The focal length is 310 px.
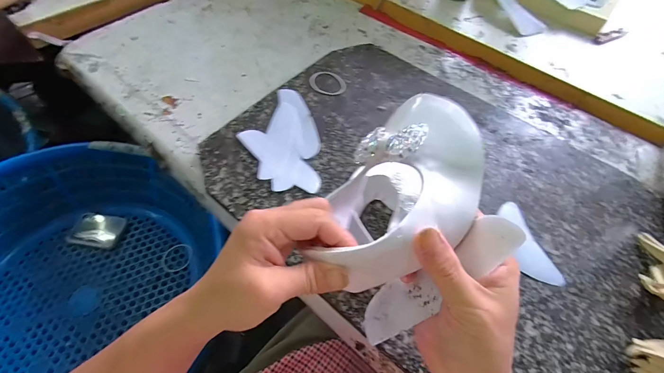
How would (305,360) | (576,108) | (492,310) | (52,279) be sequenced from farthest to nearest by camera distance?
(52,279)
(576,108)
(305,360)
(492,310)

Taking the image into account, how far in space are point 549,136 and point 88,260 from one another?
0.81 meters

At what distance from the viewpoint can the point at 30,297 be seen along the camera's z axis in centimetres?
54.7

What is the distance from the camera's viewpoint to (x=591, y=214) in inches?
14.83

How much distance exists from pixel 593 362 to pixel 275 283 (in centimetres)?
32.7

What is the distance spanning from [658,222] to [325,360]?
43.5cm

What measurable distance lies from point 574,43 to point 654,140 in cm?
21.9

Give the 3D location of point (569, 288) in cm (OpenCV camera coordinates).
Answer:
(25.5, 10.9, 33.1)

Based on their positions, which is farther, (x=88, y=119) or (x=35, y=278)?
(x=88, y=119)

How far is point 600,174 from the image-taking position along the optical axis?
1.330ft

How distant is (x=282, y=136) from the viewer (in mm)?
428

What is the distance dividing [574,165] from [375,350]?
357 millimetres

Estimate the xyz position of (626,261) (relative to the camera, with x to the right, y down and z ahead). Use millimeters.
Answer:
(330, 85, 346)

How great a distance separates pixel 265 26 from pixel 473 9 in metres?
0.41

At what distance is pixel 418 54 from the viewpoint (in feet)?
1.87

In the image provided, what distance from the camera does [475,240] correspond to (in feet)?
0.63

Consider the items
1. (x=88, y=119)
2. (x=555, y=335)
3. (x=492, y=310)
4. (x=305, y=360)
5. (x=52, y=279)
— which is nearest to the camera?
(x=492, y=310)

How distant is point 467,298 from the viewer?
0.17 m

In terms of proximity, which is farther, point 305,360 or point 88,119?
point 88,119

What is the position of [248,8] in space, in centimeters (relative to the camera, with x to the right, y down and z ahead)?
(-17.1, -36.4, 63.2)

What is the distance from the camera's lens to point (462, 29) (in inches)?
22.69

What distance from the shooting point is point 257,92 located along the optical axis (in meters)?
0.51

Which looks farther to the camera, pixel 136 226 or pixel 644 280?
pixel 136 226
